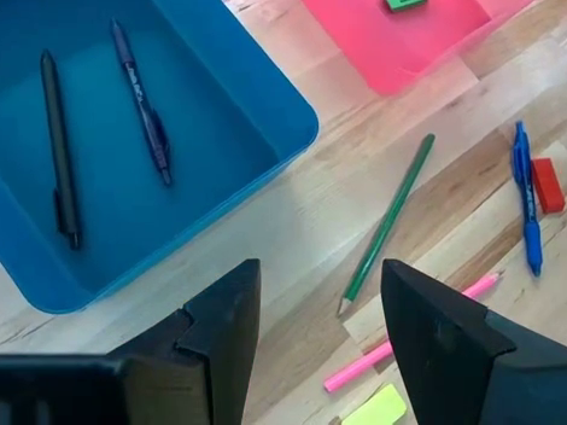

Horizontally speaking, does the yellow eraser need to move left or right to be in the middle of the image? left
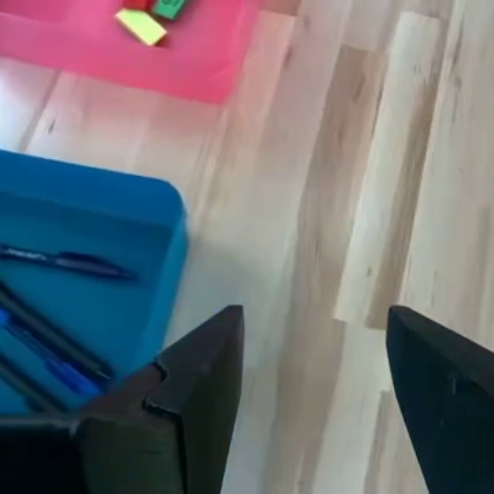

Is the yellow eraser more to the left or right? left
